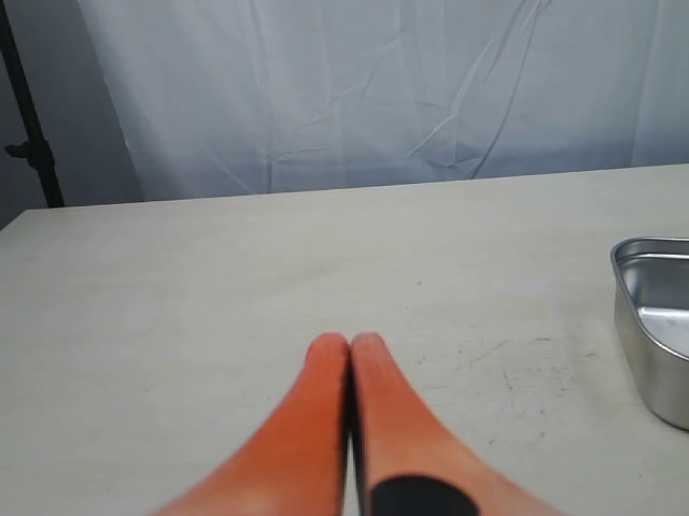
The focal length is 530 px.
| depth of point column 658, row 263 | 42.3 cm |
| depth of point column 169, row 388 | 40.1 cm |
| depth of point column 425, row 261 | 53.4 cm |
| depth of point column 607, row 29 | 66.6 cm |
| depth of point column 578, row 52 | 67.9 cm |
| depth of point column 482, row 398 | 36.9 cm |
